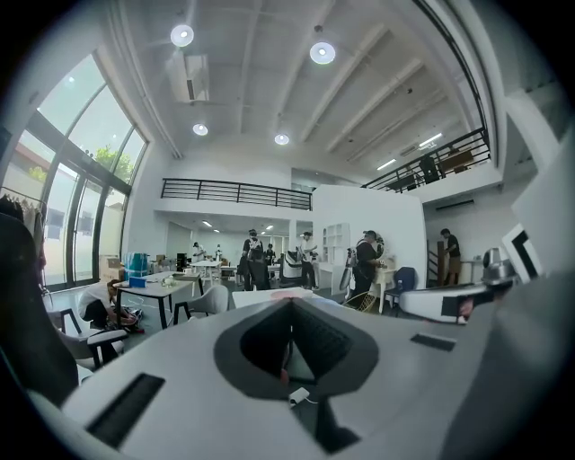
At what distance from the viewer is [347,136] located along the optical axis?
198.44 inches

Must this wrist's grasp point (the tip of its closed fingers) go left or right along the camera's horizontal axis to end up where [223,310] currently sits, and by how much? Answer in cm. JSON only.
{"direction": "left", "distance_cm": 54.5}

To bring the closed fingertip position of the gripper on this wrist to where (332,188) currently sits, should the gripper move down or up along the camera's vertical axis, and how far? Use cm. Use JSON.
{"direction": "up", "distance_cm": 148.2}

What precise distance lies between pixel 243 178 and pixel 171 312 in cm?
478.8

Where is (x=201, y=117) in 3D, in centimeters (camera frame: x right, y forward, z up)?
(-323.8, 365.1, 432.1)

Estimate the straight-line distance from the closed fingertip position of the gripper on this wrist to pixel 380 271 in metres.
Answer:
2.616

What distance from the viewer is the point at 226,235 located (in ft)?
23.718

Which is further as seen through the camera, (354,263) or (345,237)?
(345,237)

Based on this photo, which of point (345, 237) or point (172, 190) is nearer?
point (345, 237)

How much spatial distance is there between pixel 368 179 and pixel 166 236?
34.646 feet

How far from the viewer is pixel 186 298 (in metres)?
2.369

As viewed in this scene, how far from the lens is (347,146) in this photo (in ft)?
18.583

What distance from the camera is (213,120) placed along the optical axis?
3.953m

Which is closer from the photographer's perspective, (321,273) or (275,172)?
(321,273)

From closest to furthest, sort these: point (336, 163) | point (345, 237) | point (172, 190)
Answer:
point (345, 237), point (172, 190), point (336, 163)

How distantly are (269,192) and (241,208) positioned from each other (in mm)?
1286

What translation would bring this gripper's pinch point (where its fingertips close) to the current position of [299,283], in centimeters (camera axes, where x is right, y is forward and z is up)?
(34.6, 387.3, -152.2)

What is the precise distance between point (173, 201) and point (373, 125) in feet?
27.330

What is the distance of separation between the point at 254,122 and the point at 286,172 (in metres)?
2.436

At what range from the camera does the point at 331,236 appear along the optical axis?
381.6 centimetres

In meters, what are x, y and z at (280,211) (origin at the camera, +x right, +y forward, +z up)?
(-0.274, 5.056, 0.774)

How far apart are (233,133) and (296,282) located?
20.822ft

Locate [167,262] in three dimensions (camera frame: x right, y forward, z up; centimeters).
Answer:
(-467.0, 417.0, -119.4)

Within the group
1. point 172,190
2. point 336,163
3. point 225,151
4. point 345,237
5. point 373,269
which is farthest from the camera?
point 336,163

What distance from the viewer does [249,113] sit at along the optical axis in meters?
4.034

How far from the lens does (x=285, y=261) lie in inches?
167.88

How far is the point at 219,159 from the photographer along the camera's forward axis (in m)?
4.702
